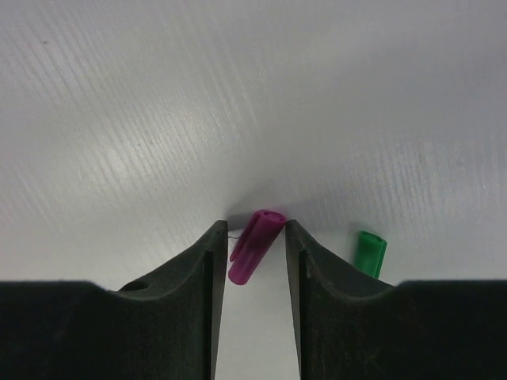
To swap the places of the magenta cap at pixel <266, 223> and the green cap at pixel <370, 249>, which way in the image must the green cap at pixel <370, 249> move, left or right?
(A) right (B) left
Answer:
B
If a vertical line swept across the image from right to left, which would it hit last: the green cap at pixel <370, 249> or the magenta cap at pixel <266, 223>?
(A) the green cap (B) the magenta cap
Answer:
B
